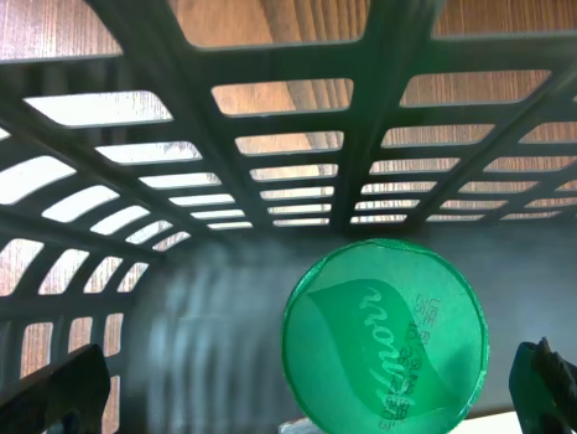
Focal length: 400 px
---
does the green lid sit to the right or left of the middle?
right

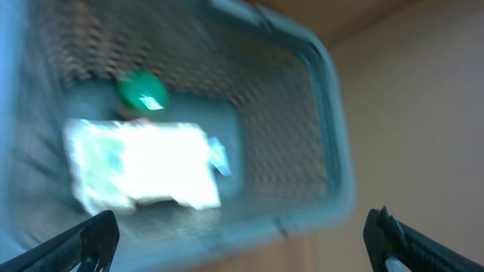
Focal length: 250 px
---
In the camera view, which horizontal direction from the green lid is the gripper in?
right

